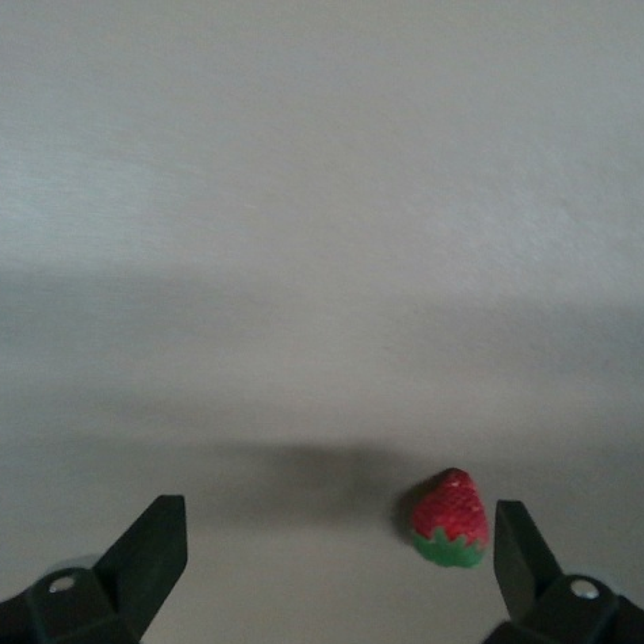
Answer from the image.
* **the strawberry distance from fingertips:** 5.6 centimeters
